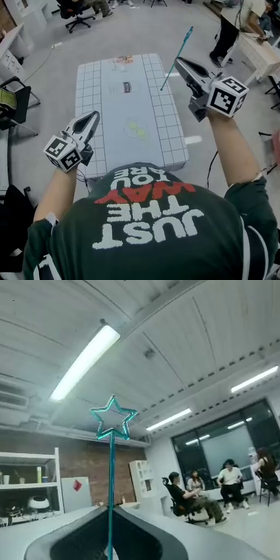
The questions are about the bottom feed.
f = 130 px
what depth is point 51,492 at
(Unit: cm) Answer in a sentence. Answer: The depth of point 51,492 is 161.9 centimetres.
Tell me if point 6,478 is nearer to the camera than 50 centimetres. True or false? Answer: False
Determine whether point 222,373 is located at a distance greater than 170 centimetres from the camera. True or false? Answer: True
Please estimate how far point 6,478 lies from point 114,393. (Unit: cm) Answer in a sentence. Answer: The Euclidean distance from point 6,478 to point 114,393 measures 213.5 centimetres.
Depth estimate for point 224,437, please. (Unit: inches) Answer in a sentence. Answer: Point 224,437 sits 155.2 inches from the camera.
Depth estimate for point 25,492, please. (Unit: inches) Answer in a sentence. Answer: From where the picture was taken, point 25,492 is about 54.3 inches away.
